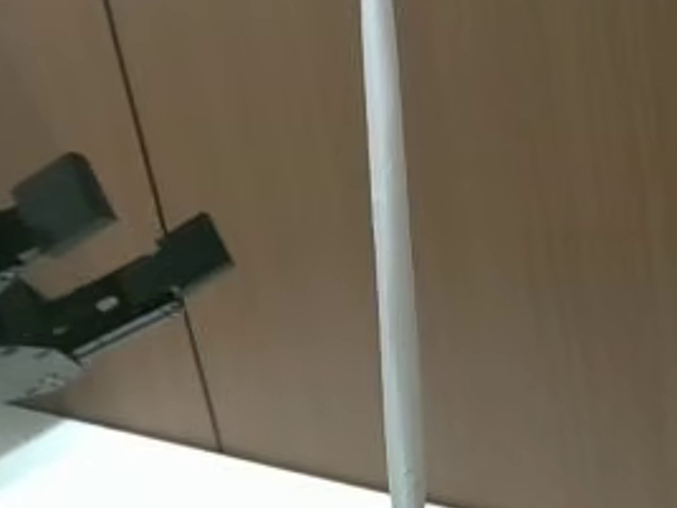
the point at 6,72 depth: 82 centimeters
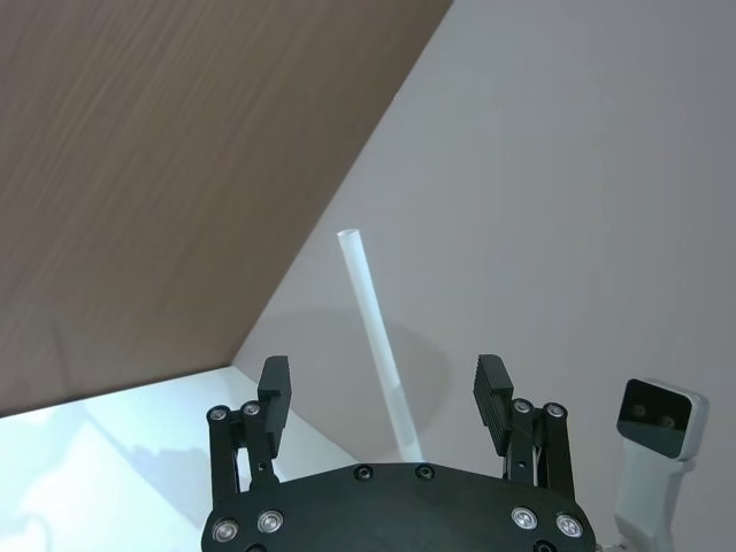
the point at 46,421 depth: 44 centimeters
